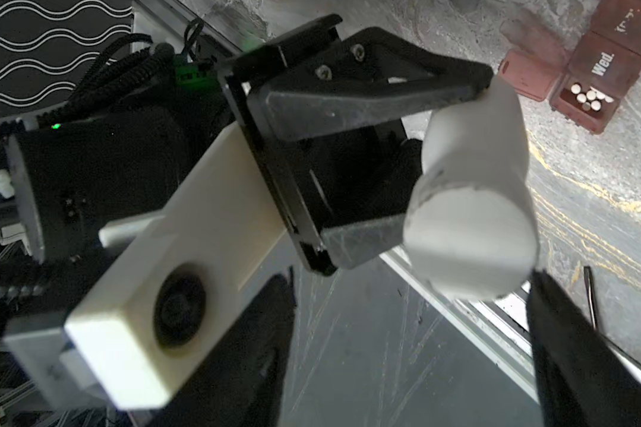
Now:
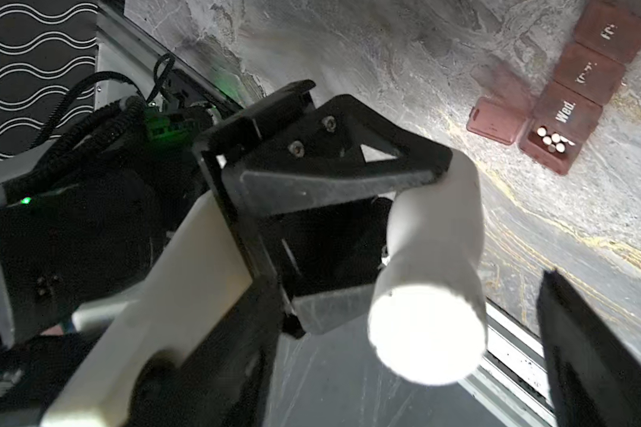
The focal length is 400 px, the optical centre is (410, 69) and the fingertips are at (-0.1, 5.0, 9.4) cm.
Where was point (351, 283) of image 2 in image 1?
[382, 214]
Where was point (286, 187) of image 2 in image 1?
[313, 108]
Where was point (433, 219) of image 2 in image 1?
[474, 132]
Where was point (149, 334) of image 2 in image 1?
[174, 246]
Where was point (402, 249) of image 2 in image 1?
[441, 158]
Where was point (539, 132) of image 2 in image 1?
[573, 89]
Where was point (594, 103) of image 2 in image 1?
[636, 53]
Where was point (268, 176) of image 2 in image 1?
[294, 97]
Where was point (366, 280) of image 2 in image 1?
[397, 211]
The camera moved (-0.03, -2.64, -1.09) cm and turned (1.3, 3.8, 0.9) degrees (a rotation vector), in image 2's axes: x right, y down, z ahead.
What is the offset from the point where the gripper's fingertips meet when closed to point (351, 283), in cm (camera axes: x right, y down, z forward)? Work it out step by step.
Match in image 1: (382, 214)
Lens distortion: small, but non-square pixels can throw off triangulation
Estimated depth ≈ 16.2 cm
Right of the camera ≈ -2.4 cm
Down from the camera ≈ 8.1 cm
From the fingertips = (right, down, depth) - fingertips = (-2.4, 8.1, 16.2) - (-0.1, 5.0, 9.4) = (-2.3, 3.1, 6.8) cm
Would closing now pinch that exact spot? no
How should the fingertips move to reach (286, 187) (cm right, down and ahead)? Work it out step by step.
Match in image 1: (313, 108)
Lens distortion: small
Without the rotation = (313, 108) rotated by (-1.3, -3.8, -0.9) degrees = (285, 120)
Disparity in y = 120 - 187 = -67 px
Pixels from centre = 120 - 69 = 51 px
Depth = (focal length × move down - pixels from centre × move ahead) / disparity = (400 × (-2.64) - 51 × (-1.09)) / (-67) = (-1056 - (-55.59)) / (-67) = -1000.41 / (-67) = 14.9 cm
Right of the camera ≈ -4.6 cm
Down from the camera ≈ 4.1 cm
From the fingertips = (right, down, depth) - fingertips = (-4.6, 4.1, 14.9) - (-0.1, 5.0, 9.4) = (-4.5, -0.9, 5.5) cm
Would closing now pinch that exact spot? no
